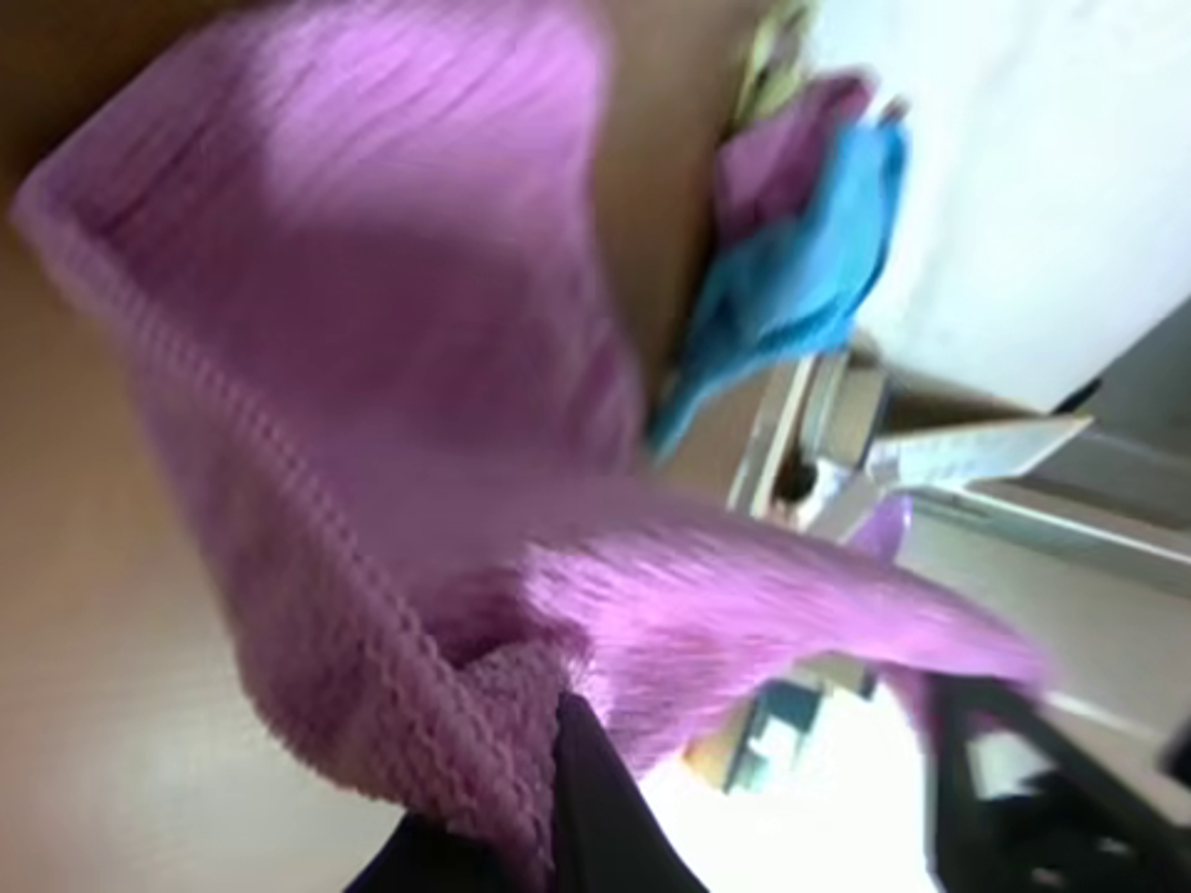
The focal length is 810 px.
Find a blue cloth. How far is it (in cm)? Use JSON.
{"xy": [790, 284], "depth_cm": 44.4}
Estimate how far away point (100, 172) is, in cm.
12.8
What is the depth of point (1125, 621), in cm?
255.1
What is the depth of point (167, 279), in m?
0.14
